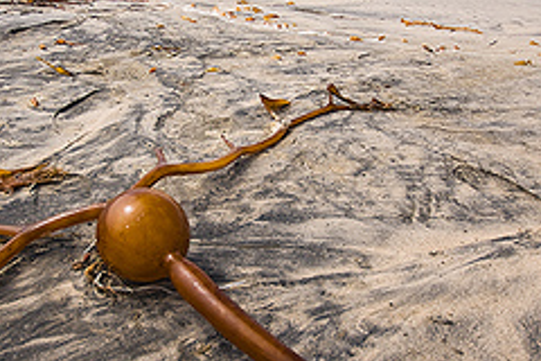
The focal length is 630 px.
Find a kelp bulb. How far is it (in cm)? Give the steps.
Location: (143, 233)
Endpoints: (109, 265), (176, 201)
Size in pixels = √((176 - 109)² + (265 - 201)²) = 93 px
Real size ≈ 12.6 cm
Depth = focal length · real size / size in pixels = 630 · 12.6 / 93 = 85.4 cm
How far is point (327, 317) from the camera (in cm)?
91.4
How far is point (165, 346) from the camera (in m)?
0.862
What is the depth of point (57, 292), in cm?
92.8
